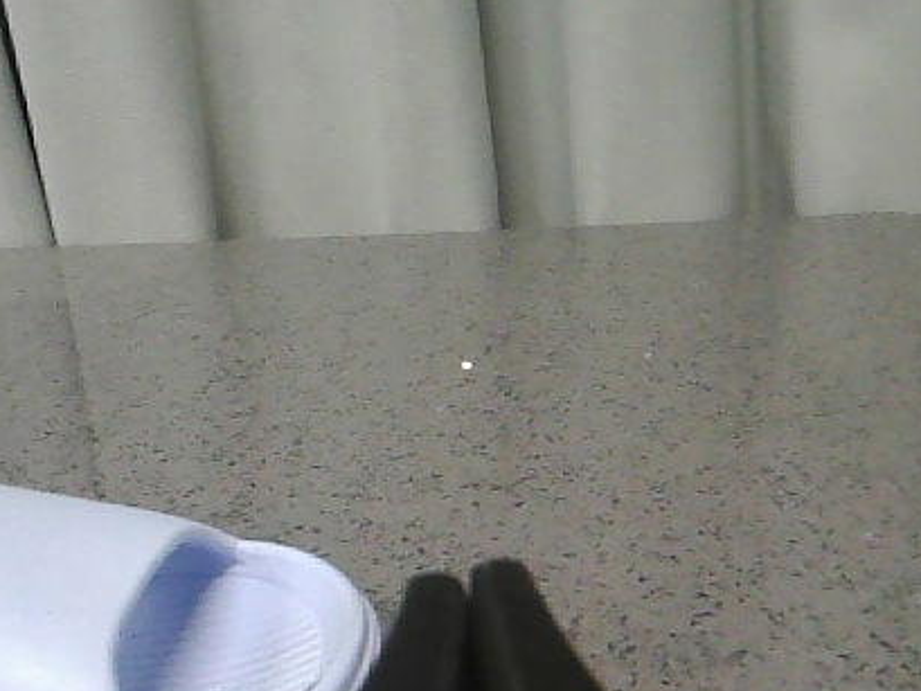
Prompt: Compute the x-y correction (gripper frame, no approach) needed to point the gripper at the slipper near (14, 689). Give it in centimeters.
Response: Left: 8.4 cm / down: 6.1 cm.

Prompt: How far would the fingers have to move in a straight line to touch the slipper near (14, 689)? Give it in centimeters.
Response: 12.7 cm.

